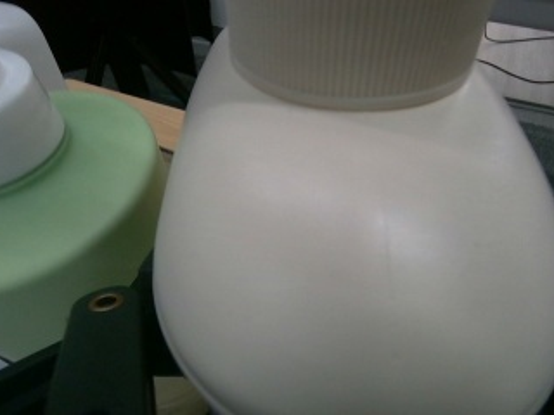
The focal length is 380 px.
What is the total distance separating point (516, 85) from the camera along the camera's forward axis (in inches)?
55.24

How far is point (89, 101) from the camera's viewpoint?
0.123m

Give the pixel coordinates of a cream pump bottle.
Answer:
(362, 251)

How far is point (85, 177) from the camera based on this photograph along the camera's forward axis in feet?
0.335

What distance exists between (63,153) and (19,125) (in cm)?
1.6

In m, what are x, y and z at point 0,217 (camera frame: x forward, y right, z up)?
(0.093, -0.067, -0.002)

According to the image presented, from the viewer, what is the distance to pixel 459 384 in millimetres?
55

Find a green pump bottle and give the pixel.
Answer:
(33,234)

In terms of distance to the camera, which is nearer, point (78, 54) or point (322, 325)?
point (322, 325)

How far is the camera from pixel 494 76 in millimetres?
1446

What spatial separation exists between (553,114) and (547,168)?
285 mm

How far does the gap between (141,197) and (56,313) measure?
36 millimetres

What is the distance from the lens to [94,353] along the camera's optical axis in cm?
6.5

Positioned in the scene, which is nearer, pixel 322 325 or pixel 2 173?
pixel 322 325

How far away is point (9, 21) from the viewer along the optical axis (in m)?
0.149

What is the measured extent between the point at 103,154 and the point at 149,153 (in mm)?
13

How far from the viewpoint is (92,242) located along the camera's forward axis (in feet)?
0.310

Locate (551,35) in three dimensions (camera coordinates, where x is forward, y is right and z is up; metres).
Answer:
(1.598, 1.199, 0.753)

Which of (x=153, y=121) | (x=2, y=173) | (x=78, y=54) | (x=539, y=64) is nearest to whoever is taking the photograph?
(x=2, y=173)
